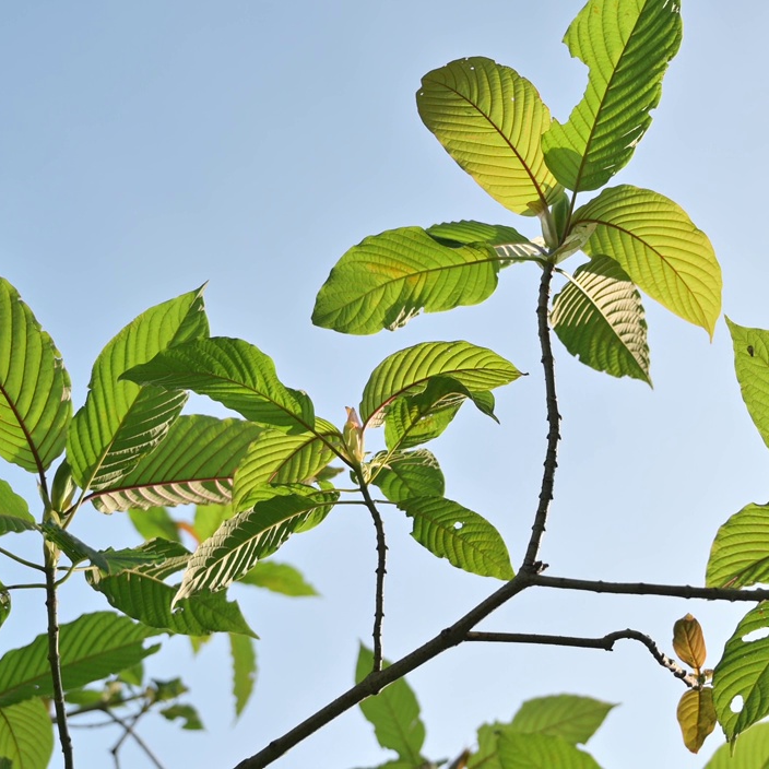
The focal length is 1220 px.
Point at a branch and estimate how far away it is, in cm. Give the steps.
Pixel: (551, 425)
Opposite edges: (534, 570), (551, 265)
Apparent size = sqrt((551 - 534)^2 + (570 - 265)^2) = 305 px
Real size: about 14.1 cm
Distance from the camera = focal length * real size / apparent size = 1220 * 14.1 / 305 = 56.4 cm
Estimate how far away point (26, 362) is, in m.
0.595
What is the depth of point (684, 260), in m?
0.615
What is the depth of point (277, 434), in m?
0.587
